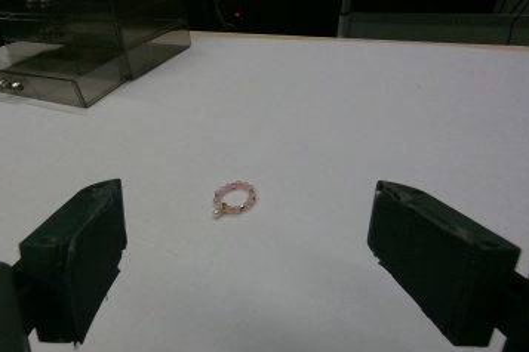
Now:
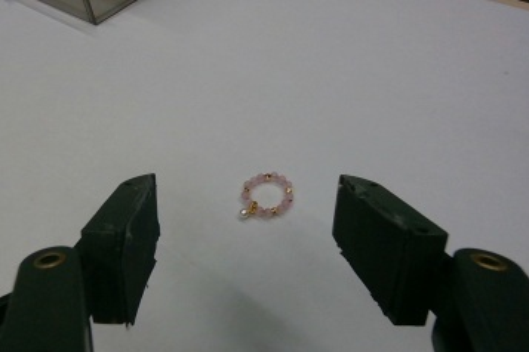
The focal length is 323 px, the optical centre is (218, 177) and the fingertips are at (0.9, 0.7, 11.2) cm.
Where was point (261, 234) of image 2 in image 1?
[232, 228]
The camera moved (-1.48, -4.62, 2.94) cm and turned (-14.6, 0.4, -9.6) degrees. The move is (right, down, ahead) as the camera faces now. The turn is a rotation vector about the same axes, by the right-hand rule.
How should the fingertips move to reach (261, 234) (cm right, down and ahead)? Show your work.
In image 1: (232, 228)
Lens distortion: small
Without the rotation = (232, 228) rotated by (14.6, -0.4, 9.6) degrees = (228, 147)
Shift in y = 147 - 234 = -87 px
Pixels from centre = 147 - 177 = -30 px
Depth = (focal length * move down - pixels from centre * move ahead) / shift = (323 * (-4.62) - (-30) * 2.94) / (-87) = (-1492.26 - (-88.2)) / (-87) = -1404.06 / (-87) = 16.1 cm
Right of the camera = (x - centre x) * depth / focal length = (261 - 218) * 16.1 / 323 = 2.1 cm
Down from the camera = (y - centre y) * depth / focal length = (234 - 177) * 16.1 / 323 = 2.8 cm
Offset = (right, down, depth) - fingertips = (2.1, 2.8, 16.1) - (0.9, 0.7, 11.2) = (1.2, 2.1, 4.9) cm
Between the fingers? no
